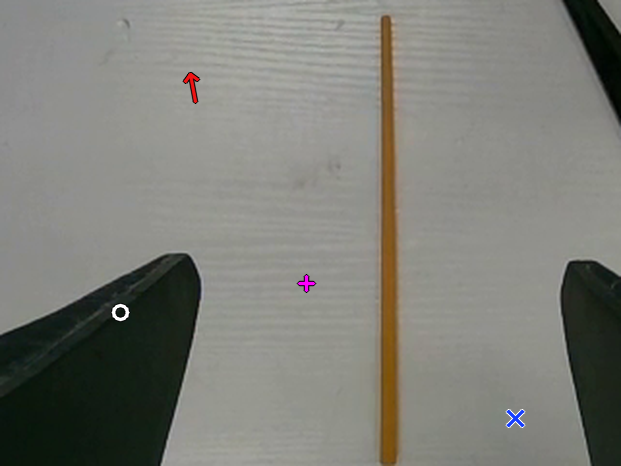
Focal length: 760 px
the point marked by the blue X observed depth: 31.4 cm
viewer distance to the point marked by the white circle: 11.7 cm
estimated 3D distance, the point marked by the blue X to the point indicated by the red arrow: 20.1 cm
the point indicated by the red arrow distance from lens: 32.8 cm
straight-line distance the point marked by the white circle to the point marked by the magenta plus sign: 21.0 cm
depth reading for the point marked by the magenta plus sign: 32.5 cm
